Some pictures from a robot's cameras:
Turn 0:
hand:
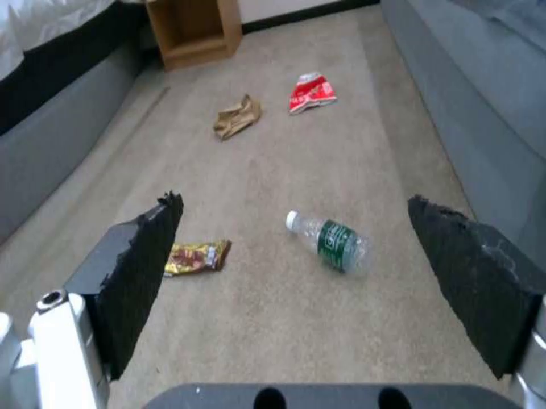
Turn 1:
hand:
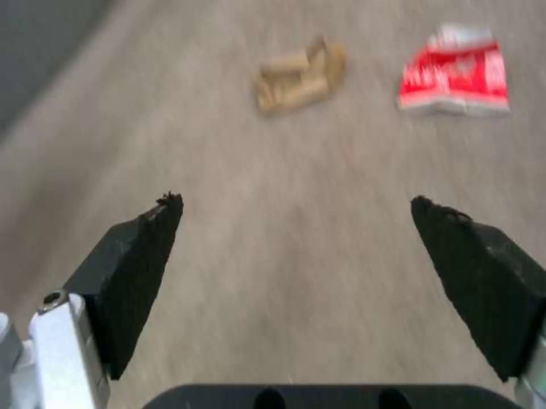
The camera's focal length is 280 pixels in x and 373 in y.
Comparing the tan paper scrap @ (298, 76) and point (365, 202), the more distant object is the tan paper scrap @ (298, 76).
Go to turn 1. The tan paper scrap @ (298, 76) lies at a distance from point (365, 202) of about 21.3 centimeters.
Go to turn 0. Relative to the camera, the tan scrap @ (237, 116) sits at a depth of 95.5 centimeters.
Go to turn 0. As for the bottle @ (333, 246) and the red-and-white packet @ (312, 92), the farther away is the red-and-white packet.
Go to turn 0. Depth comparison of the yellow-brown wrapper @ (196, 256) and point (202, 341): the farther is the yellow-brown wrapper @ (196, 256).
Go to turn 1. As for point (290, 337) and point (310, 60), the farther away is point (310, 60).
